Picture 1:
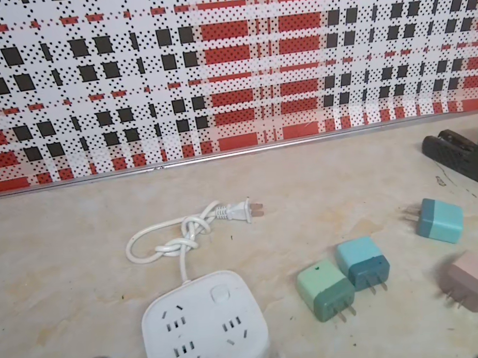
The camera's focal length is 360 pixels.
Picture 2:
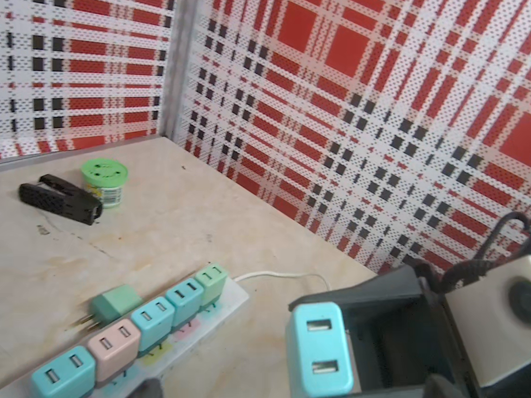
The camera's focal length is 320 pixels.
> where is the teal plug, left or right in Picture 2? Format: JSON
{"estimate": "left"}
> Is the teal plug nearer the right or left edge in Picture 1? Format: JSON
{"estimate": "right"}
